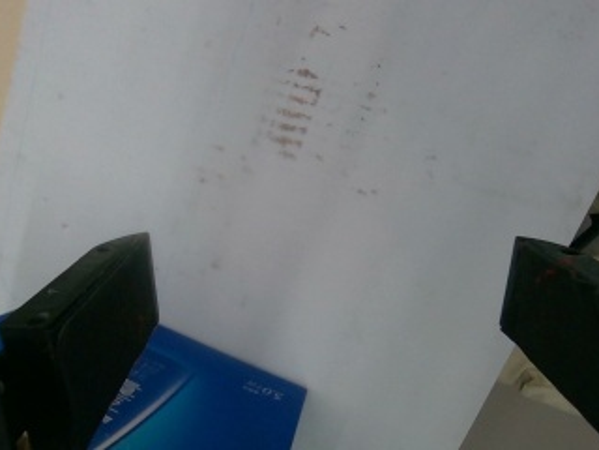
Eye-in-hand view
- Distance from camera: which is greater, the spot at pixel (34,267) or the spot at pixel (315,109)?
- the spot at pixel (34,267)
- Distance from camera: which is greater, the spot at pixel (371,38) or the spot at pixel (229,332)?
- the spot at pixel (229,332)
- Distance from camera: which is greater, the spot at pixel (75,137) or the spot at pixel (508,53)?
- the spot at pixel (75,137)
